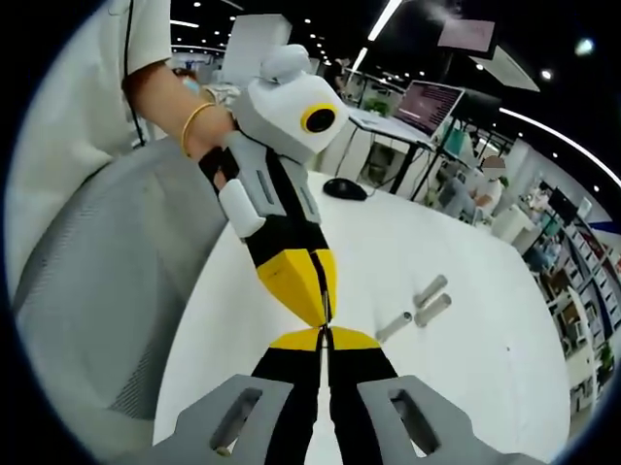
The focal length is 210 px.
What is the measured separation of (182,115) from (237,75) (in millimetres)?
3863

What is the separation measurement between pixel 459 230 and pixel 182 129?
0.72m

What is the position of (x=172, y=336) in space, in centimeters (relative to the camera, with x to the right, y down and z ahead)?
(-17.7, 12.9, 19.3)

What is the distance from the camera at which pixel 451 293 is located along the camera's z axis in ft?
1.06

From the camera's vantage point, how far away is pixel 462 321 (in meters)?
0.27

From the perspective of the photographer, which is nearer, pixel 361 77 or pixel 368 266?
pixel 368 266

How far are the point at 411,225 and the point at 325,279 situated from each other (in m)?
0.42

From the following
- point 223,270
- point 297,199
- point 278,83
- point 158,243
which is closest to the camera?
point 278,83

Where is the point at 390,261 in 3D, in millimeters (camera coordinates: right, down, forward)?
(144, 52, 350)

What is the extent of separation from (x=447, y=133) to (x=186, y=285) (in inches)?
79.95

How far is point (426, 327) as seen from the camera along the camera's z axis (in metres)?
0.26

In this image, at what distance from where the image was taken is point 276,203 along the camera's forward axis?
0.12 meters

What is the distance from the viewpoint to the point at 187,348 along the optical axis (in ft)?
0.54

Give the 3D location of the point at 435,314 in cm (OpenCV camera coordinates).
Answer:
(17.4, 11.4, 23.3)

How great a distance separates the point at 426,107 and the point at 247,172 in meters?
0.76

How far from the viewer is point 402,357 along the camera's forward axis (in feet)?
0.70

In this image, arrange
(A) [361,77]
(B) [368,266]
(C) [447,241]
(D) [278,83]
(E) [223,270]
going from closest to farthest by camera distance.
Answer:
(D) [278,83]
(E) [223,270]
(B) [368,266]
(C) [447,241]
(A) [361,77]

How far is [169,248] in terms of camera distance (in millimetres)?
216

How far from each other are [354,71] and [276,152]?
5.73 metres

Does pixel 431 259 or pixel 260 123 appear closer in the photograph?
pixel 260 123

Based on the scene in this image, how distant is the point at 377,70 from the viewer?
3.87 m

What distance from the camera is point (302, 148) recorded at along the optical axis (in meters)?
0.15

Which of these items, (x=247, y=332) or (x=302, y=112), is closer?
(x=302, y=112)
